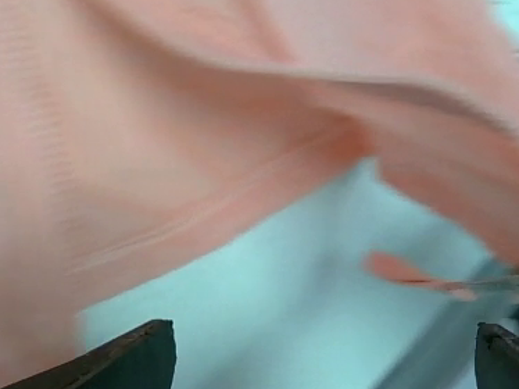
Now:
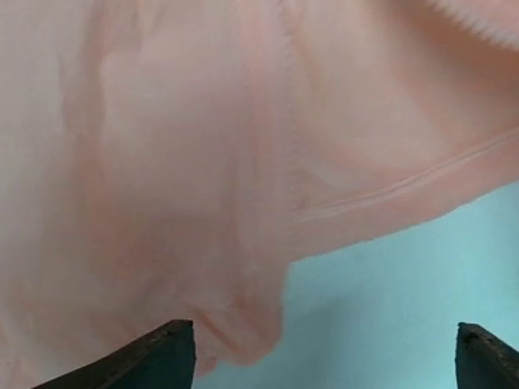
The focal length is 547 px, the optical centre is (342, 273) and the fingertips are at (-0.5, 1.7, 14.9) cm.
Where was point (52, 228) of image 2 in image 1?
out of view
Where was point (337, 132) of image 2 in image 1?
[107, 181]
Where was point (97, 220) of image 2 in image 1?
out of view
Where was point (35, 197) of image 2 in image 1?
out of view
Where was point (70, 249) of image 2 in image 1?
out of view
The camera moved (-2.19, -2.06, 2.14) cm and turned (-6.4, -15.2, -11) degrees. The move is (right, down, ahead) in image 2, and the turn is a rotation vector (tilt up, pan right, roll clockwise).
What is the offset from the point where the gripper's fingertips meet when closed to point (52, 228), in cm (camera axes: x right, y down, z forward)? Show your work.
Match in image 1: out of view, so can't triangulate
Depth by eye ≈ 16.0 cm
Right of the camera = (x − centre x) × depth ÷ focal length = (52 − 342) × 16.0 ÷ 547 = -8.5 cm
Down from the camera = (y − centre y) × depth ÷ focal length = (228 − 273) × 16.0 ÷ 547 = -1.3 cm
From the fingertips = (right, down, depth) − fingertips = (-8.5, -1.3, 16.0) − (-0.5, 1.7, 14.9) = (-8.0, -3.0, 1.1) cm
Between the fingers? no
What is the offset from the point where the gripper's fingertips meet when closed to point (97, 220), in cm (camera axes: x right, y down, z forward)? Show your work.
Match in image 1: out of view, so can't triangulate
Depth by eye ≈ 16.7 cm
Right of the camera = (x − centre x) × depth ÷ focal length = (97 − 342) × 16.7 ÷ 547 = -7.5 cm
Down from the camera = (y − centre y) × depth ÷ focal length = (220 − 273) × 16.7 ÷ 547 = -1.6 cm
From the fingertips = (right, down, depth) − fingertips = (-7.5, -1.6, 16.7) − (-0.5, 1.7, 14.9) = (-7.0, -3.3, 1.8) cm
Between the fingers? no
